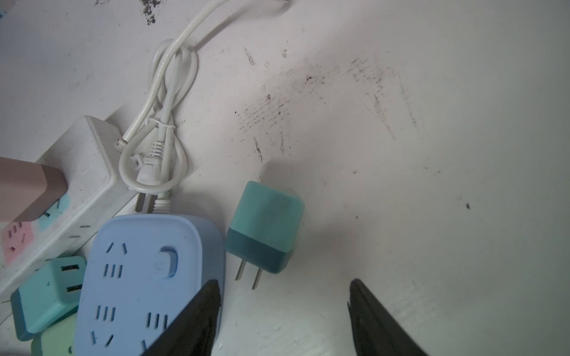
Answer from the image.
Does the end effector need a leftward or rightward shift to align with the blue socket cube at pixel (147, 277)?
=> left
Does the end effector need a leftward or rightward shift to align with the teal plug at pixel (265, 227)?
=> left
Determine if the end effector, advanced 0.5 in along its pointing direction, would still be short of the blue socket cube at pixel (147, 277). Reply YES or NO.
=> YES
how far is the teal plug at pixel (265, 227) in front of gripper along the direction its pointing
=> 3.6 cm
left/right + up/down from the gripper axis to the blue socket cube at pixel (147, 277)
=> left 8.9 cm, down 2.9 cm
